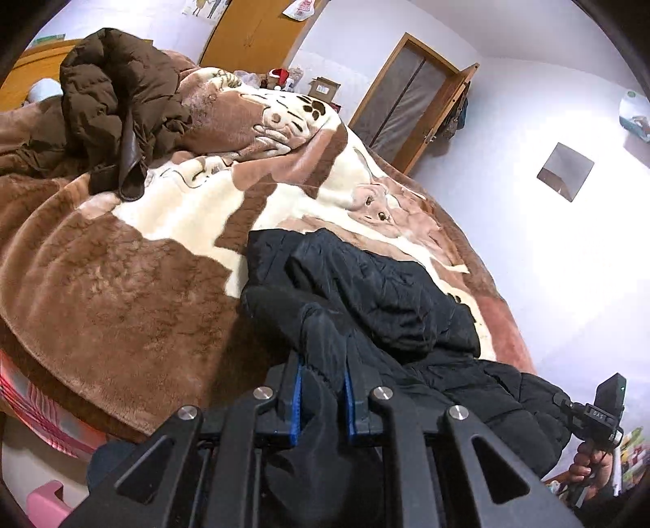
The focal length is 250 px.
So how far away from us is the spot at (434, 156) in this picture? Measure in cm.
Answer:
Roughly 244 cm.
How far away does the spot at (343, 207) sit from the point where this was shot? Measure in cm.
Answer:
Roughly 76 cm.
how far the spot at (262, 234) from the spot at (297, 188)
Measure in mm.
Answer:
Roughly 330 mm.
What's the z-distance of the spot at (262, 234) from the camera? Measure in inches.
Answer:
Roughly 16 in.
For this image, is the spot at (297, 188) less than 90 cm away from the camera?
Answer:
Yes.
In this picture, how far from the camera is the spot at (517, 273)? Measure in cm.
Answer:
Roughly 125 cm.
